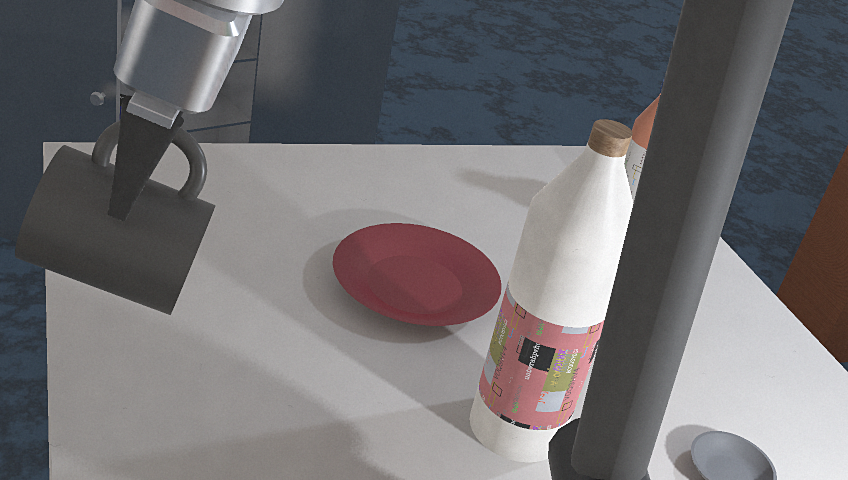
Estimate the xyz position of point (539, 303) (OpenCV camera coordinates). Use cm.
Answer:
(9.2, 5.0, 77.7)

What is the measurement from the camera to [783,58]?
4.252m

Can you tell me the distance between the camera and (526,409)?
0.831 m

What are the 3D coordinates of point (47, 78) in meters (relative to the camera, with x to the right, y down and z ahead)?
(-0.757, -0.325, 1.967)

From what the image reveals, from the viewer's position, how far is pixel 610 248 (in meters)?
0.742

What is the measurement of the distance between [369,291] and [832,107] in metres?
3.354

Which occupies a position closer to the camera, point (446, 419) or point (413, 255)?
point (446, 419)

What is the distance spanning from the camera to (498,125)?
10.439ft

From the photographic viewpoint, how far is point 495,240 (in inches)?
45.67

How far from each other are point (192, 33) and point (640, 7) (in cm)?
428.8

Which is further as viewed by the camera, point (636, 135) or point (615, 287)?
point (636, 135)

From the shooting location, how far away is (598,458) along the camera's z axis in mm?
646

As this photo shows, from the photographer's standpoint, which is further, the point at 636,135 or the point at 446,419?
the point at 636,135

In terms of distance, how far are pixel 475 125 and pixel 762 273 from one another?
3.284ft

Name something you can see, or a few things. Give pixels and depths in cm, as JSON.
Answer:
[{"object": "bottle", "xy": [555, 300], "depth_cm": 76.9}]

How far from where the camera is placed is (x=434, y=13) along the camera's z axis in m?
3.924

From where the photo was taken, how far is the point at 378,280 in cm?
104.4

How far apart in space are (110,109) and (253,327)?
3.822ft
